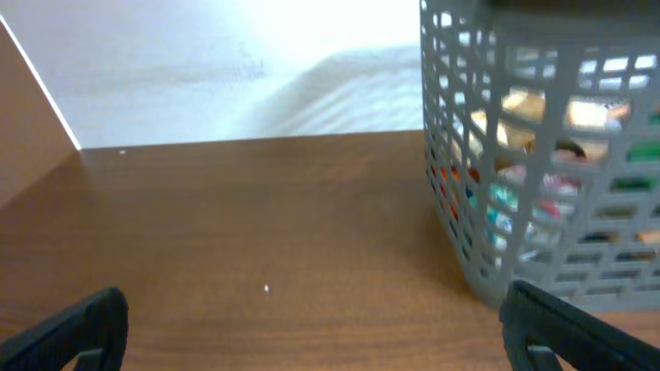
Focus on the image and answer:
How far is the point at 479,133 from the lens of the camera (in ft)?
0.745

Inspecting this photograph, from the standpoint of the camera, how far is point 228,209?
470mm

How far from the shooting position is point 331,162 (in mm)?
546

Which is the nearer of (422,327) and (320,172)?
(422,327)

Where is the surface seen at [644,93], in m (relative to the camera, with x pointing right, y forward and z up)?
(0.141, 0.150, 0.042)

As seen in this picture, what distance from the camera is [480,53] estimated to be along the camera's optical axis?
204mm

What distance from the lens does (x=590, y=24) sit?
0.142 meters

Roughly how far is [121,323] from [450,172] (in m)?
0.288

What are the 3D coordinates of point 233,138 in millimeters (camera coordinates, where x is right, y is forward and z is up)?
(-188, 645, 92)

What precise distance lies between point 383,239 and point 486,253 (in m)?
0.138

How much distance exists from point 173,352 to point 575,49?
14.53 inches

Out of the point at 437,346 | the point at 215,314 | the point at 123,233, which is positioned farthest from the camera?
the point at 123,233

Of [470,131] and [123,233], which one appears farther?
[123,233]

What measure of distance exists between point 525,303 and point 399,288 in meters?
0.268

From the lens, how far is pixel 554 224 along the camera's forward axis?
217 millimetres

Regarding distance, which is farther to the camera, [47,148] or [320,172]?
[47,148]

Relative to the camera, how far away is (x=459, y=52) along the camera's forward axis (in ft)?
0.782

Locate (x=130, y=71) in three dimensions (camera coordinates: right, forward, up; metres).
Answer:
(-0.349, 0.577, 0.200)

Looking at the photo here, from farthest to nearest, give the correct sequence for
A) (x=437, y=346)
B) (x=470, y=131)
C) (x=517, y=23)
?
(x=437, y=346), (x=470, y=131), (x=517, y=23)

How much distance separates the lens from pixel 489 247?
270 mm

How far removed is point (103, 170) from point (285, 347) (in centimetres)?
50.0

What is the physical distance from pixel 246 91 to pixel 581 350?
0.593 m

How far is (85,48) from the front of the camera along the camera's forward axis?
55.9 cm
